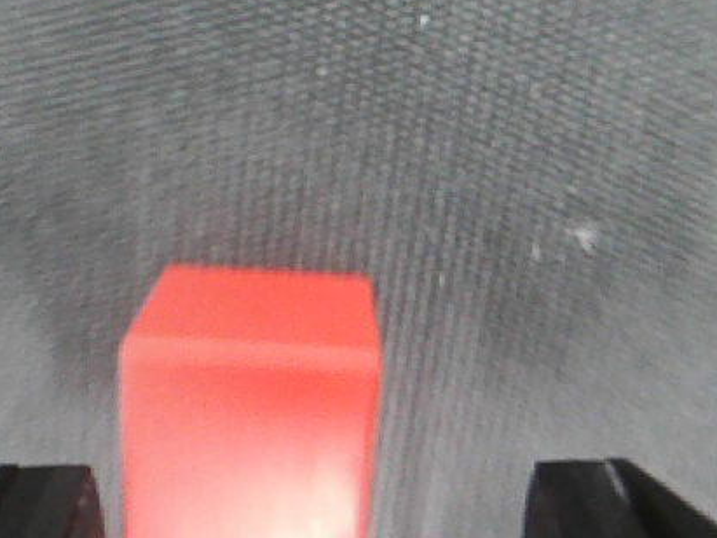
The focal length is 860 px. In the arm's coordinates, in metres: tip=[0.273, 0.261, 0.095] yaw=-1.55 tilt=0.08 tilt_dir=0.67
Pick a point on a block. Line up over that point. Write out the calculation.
Block: pixel (248, 428)
Where the gripper would land: (303, 501)
Offset right in the image ≈ -0.007 m
Offset up in the image ≈ 0.016 m
Image right, in the arm's axes = (cos(yaw), sin(yaw)) = (cos(-1.55), sin(-1.55)) = (0.021, -1.000)
Image up, in the arm's axes = (-sin(yaw), cos(yaw)) = (1.000, 0.021)
Move = offset right · image right + offset up · image up = -0.007 · (0.021, -1.000) + 0.016 · (1.000, 0.021) = (0.016, 0.007) m
New position = tip + move = (0.273, 0.261) + (0.016, 0.007) = (0.289, 0.268) m
Distance to move = √(0.016² + 0.007²) = 0.017 m
Lined up before the move (within 0.02 m)? 0.017 < 0.02, so yes
